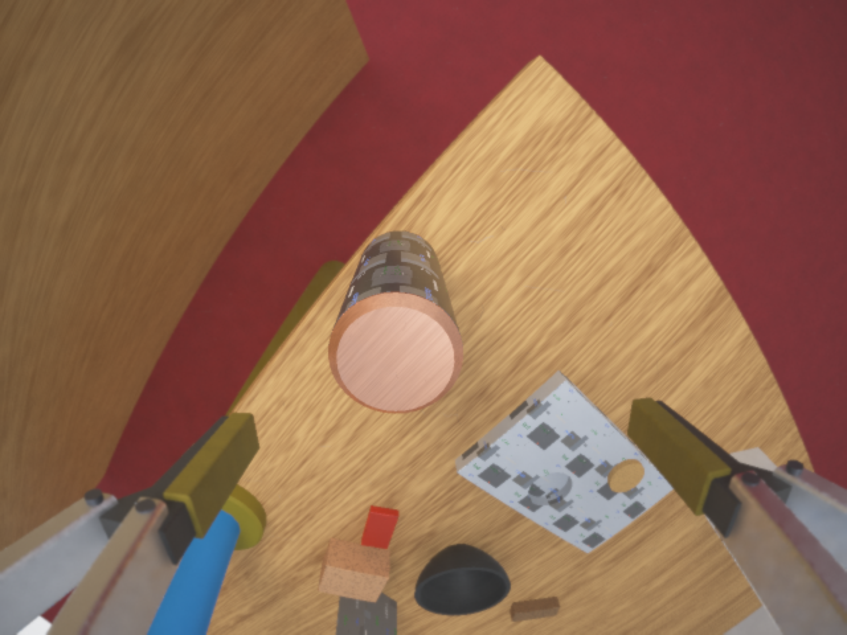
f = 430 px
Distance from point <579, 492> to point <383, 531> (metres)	0.184
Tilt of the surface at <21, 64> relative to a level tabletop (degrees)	90
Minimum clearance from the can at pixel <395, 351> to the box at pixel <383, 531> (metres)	0.194
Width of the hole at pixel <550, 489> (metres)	0.041
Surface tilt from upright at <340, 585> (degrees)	90
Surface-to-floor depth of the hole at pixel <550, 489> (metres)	0.012
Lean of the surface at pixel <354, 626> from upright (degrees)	0
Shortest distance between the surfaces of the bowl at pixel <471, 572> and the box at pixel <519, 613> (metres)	0.093
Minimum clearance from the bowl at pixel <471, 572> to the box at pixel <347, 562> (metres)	0.026
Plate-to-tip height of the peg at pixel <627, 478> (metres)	0.007
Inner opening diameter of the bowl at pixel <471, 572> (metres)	0.085
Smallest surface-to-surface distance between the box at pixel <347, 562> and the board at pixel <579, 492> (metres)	0.131
